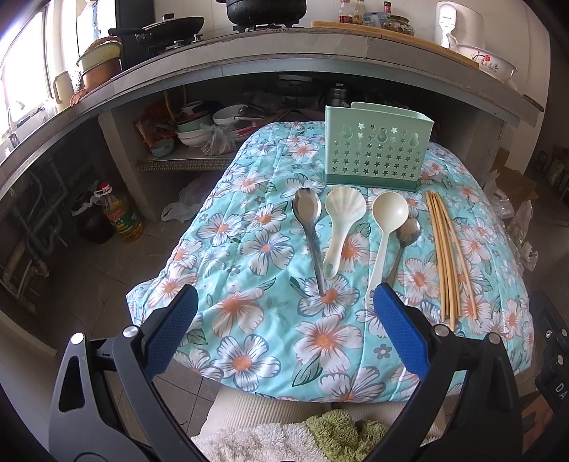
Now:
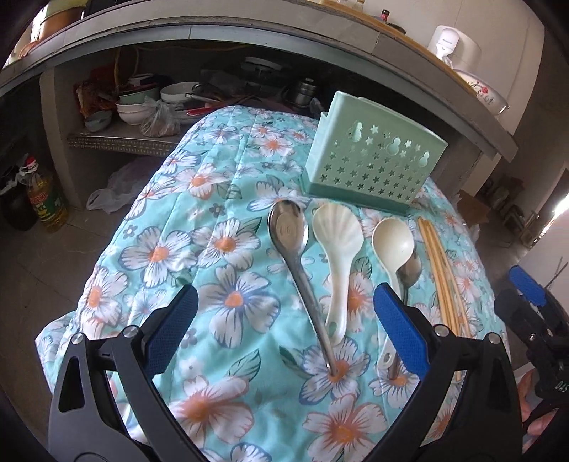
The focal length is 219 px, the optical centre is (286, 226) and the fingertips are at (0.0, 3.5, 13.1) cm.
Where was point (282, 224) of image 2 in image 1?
[301, 204]
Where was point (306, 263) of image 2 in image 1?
[318, 228]
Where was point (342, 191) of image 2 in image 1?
[352, 177]
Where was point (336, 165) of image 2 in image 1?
[341, 158]
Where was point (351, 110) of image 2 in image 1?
[338, 117]
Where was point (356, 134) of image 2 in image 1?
[348, 133]
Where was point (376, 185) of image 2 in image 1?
[379, 168]
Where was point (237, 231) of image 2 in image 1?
[272, 211]
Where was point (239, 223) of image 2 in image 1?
[273, 206]
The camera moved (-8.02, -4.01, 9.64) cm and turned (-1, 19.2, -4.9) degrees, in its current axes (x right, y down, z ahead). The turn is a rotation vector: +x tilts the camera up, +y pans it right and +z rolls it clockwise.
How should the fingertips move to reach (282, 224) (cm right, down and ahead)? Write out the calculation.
Match in image 1: (301, 204)
Lens distortion: small
With the camera's turn undone = (301, 204) rotated by (1, -19.2, 4.9) degrees = (228, 197)
Parallax in x = 228 - 282 = -54 px
Pixels from centre = 228 - 286 = -58 px
Depth = (focal length * move right - pixels from centre * move ahead) / parallax = (219 * (-8.02) - (-58) * 9.64) / (-54) = (-1756.38 - (-559.12)) / (-54) = -1197.26 / (-54) = 22.2 cm
Right of the camera = (x - centre x) * depth / focal length = (282 - 286) * 22.2 / 219 = -0.4 cm
Down from the camera = (y - centre y) * depth / focal length = (224 - 226) * 22.2 / 219 = -0.2 cm
Offset = (right, down, depth) - fingertips = (-0.4, -0.2, 22.2) - (0.0, 3.5, 13.1) = (-0.4, -3.7, 9.1) cm
Would the fingertips close on that exact spot? no
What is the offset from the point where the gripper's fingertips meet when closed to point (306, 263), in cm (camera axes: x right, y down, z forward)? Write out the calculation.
Match in image 1: (318, 228)
Lens distortion: small
With the camera's turn undone = (318, 228) rotated by (1, -19.2, 4.9) degrees = (244, 224)
Parallax in x = 244 - 306 = -62 px
Pixels from centre = 244 - 286 = -42 px
Depth = (focal length * move right - pixels from centre * move ahead) / parallax = (219 * (-8.02) - (-42) * 9.64) / (-62) = (-1756.38 - (-404.88)) / (-62) = -1351.5 / (-62) = 21.8 cm
Right of the camera = (x - centre x) * depth / focal length = (306 - 286) * 21.8 / 219 = 2.0 cm
Down from the camera = (y - centre y) * depth / focal length = (263 - 226) * 21.8 / 219 = 3.7 cm
Offset = (right, down, depth) - fingertips = (2.0, 3.7, 21.8) - (0.0, 3.5, 13.1) = (2.0, 0.2, 8.7) cm
Would the fingertips close on that exact spot? no
